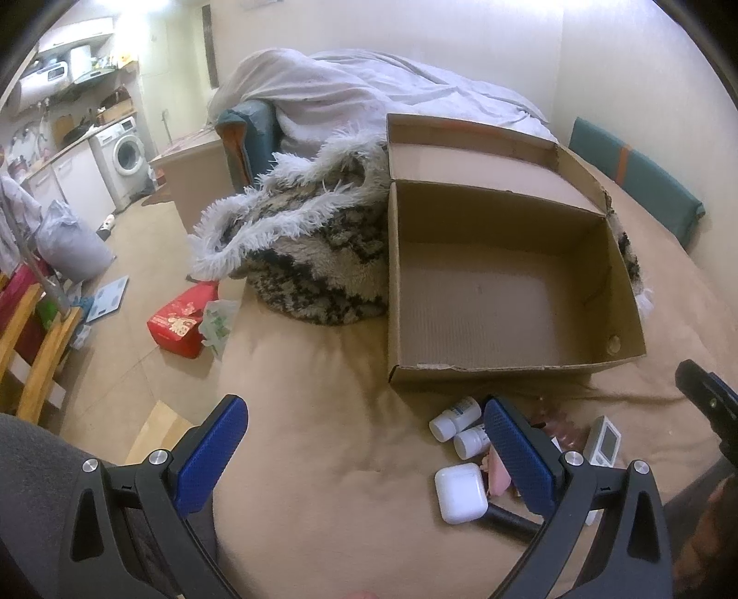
distance between the spot at column 479, row 85 and the spot at column 440, row 380 (cm) ... 172.0
nearer item, the spot at column 207, row 520 vs the spot at column 279, row 375 ... spot at column 207, row 520
direct distance the spot at column 190, row 276–the spot at column 207, row 520 (cm) ... 116.4
